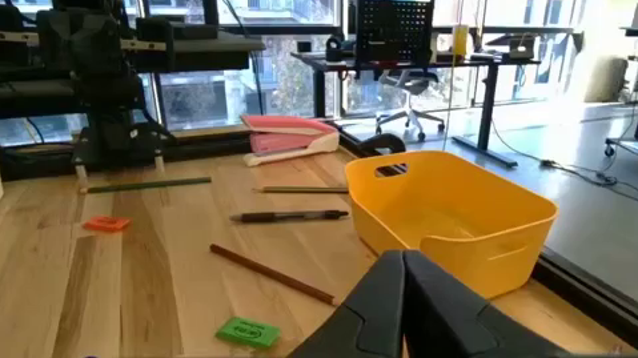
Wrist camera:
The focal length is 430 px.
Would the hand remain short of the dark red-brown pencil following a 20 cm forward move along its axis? yes
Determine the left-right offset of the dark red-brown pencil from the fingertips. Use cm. left: 16.6 cm
